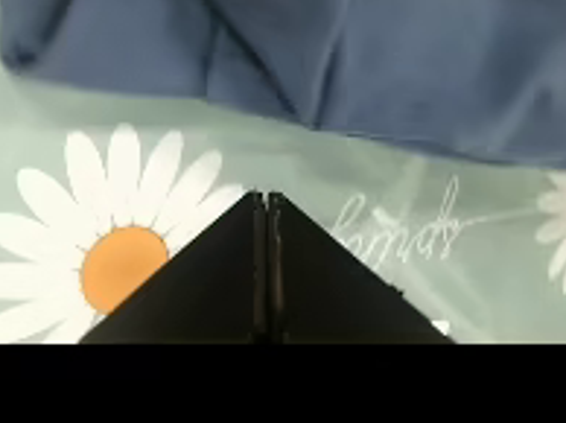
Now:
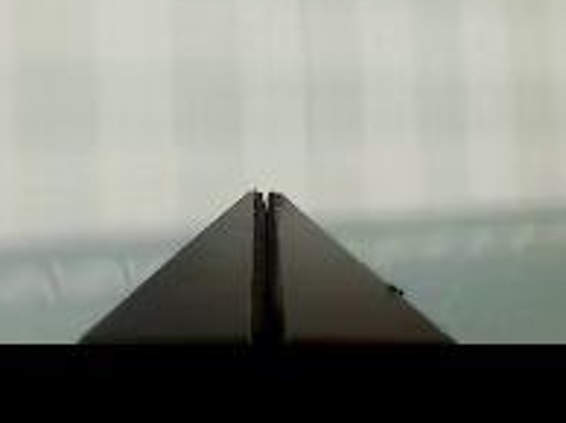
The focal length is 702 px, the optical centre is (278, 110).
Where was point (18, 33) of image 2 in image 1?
out of view
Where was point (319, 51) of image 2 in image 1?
out of view
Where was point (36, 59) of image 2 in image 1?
out of view
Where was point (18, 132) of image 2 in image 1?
out of view
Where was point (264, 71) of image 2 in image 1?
out of view
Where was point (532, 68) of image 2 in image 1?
out of view
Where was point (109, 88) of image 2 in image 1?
out of view
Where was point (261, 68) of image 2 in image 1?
out of view
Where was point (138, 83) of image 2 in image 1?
out of view
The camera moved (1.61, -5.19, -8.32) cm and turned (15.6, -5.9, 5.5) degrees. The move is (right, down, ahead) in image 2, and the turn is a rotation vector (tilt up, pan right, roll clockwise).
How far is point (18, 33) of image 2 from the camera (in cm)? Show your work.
Same point in image 1: out of view, so can't triangulate
Depth by eye: about 34.2 cm
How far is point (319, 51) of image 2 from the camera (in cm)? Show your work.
Same point in image 1: out of view, so can't triangulate
Depth by eye: about 41.5 cm
